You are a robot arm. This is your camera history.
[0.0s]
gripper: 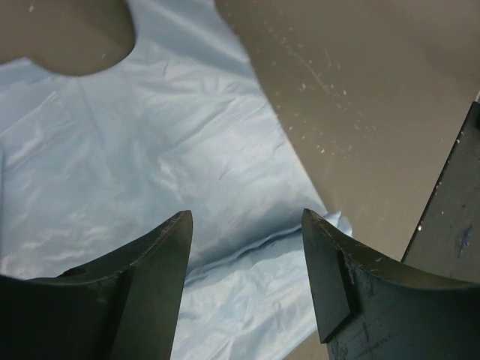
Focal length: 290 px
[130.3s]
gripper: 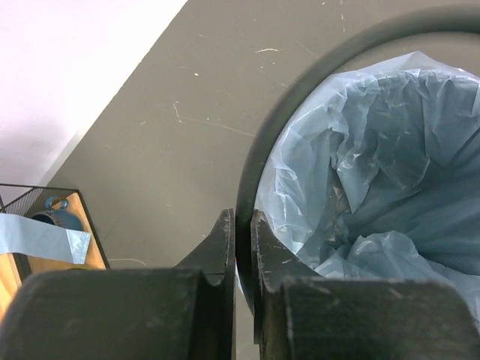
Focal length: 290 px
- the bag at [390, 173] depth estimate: 35.5 cm
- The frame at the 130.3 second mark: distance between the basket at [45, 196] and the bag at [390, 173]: 56.8 cm
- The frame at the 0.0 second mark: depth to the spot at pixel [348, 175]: 26.5 cm
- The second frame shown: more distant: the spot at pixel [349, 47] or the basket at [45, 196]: the basket at [45, 196]
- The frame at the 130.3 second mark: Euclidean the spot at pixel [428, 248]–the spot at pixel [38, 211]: 59.5 cm
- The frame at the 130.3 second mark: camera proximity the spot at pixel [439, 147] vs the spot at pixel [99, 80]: the spot at pixel [439, 147]
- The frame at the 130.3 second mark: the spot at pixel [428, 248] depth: 29.0 cm
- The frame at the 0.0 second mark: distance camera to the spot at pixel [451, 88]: 30.1 cm
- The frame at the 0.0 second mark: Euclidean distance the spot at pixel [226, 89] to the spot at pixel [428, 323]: 20.3 cm
